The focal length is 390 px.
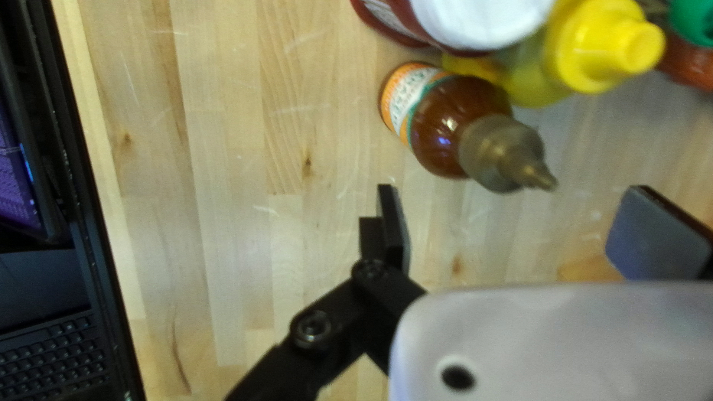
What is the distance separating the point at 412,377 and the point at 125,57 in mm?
285

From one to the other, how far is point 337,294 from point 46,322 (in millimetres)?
644

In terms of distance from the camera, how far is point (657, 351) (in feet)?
0.231

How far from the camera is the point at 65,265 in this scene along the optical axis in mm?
544

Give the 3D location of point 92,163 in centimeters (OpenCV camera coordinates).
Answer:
(-19.3, -2.3, 29.4)

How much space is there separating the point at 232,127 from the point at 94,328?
45.9 centimetres

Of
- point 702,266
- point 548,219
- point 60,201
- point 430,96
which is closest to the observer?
point 702,266

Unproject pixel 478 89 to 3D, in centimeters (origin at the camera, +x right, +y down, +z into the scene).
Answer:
(6.6, -5.3, 19.7)

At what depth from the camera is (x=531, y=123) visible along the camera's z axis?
12.72 inches

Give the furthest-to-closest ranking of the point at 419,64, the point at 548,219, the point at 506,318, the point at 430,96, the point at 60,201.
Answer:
1. the point at 548,219
2. the point at 60,201
3. the point at 419,64
4. the point at 430,96
5. the point at 506,318

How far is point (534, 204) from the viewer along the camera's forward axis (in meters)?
0.355

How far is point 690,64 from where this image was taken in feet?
0.723

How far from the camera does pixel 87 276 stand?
0.329 m

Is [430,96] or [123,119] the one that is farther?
[123,119]

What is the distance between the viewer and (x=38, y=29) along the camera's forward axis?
25.3 cm

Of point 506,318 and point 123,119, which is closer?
point 506,318

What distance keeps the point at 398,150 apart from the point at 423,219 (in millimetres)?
70

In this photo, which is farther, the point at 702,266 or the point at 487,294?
the point at 702,266

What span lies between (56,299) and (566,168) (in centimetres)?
67.8

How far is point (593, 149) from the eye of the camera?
0.340m

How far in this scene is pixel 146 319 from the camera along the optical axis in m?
0.354

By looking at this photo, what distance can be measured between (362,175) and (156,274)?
0.649 ft

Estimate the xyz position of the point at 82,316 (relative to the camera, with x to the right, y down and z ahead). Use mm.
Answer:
(-383, 176, 560)
